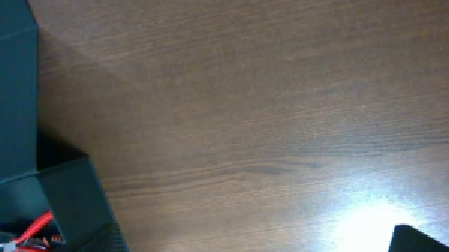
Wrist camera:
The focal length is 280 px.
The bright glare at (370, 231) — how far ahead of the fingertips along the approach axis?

20.6 centimetres

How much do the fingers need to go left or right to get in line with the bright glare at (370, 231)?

14.9 centimetres right

